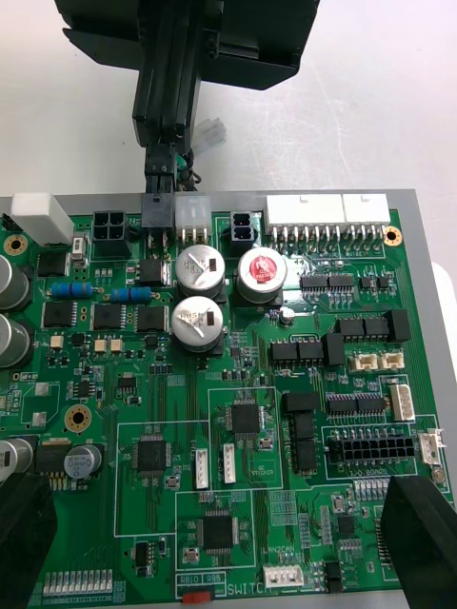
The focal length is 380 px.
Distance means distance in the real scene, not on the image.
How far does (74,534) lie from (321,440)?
8.9 cm

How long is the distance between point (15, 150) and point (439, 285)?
0.363 meters

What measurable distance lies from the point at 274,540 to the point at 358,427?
4.8 cm

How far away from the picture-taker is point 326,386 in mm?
138

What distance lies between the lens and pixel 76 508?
0.408ft

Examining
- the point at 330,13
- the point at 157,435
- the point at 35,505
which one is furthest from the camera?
the point at 330,13

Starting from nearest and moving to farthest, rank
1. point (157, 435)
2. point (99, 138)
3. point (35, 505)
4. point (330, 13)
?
point (35, 505) < point (157, 435) < point (99, 138) < point (330, 13)

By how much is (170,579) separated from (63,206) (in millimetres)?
144

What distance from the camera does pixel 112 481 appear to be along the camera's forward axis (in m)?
0.127

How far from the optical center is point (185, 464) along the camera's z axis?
0.129m

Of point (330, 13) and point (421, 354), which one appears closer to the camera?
point (421, 354)

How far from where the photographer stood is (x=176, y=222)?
146 mm

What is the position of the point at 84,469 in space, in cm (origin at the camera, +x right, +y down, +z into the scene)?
(-4.4, 5.2, 11.9)

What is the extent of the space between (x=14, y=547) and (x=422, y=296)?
0.499ft

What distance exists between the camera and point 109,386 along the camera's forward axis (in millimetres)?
136

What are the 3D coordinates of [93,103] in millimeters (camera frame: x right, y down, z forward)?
(-125, -196, 359)

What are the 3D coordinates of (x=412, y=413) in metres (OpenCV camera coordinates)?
(0.067, 0.038, 0.131)

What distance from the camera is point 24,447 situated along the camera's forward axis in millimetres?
124

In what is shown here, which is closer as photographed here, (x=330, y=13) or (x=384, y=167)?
(x=384, y=167)

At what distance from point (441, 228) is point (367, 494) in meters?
0.289

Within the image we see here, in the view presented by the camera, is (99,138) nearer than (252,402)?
No

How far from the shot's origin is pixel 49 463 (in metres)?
0.124

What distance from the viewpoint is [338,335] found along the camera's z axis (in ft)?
0.450
